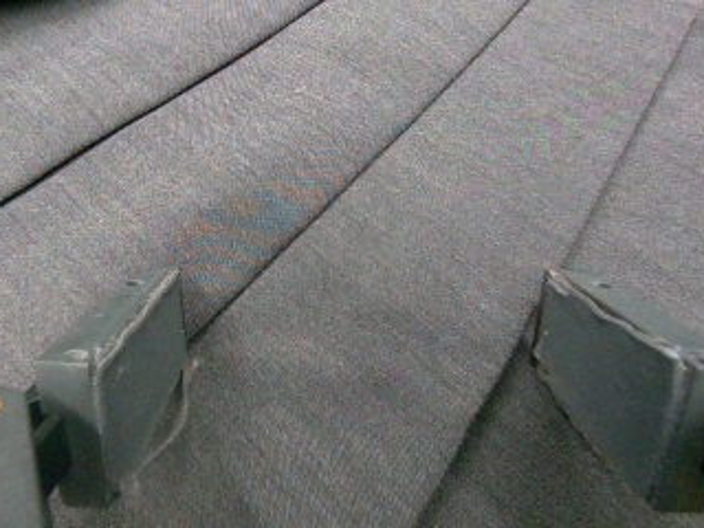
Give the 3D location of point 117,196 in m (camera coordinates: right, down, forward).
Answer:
(-0.055, -0.016, 0.109)

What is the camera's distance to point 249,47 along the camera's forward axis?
16.8 cm

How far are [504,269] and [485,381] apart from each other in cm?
2.6

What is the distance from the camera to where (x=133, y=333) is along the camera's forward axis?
0.07 m

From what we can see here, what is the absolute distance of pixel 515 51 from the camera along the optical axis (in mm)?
172

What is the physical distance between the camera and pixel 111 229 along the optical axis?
10.3 centimetres

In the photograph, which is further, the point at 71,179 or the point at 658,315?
the point at 71,179

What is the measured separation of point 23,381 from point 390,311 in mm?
71

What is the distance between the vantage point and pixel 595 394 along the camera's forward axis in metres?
0.07

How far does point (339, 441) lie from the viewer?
9.2cm

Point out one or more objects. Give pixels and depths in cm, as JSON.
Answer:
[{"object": "pleats", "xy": [357, 273], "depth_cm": 10.0}]

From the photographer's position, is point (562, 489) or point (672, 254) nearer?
point (562, 489)

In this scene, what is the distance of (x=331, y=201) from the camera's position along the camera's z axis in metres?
0.12

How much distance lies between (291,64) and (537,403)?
0.429 feet

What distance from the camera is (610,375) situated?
71 mm

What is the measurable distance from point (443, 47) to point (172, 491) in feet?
0.53

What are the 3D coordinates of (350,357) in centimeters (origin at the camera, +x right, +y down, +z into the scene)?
(0.0, 1.8, 9.0)
